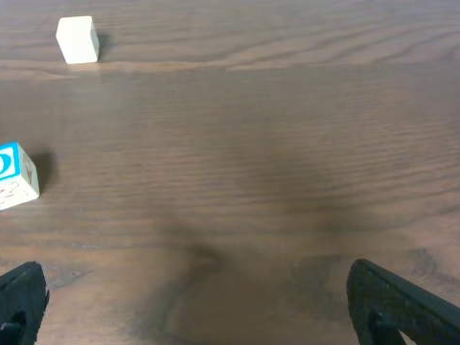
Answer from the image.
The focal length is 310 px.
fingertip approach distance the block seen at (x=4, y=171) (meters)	0.106
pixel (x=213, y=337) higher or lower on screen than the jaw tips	lower
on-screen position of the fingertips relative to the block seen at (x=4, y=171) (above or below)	below
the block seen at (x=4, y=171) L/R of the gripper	left
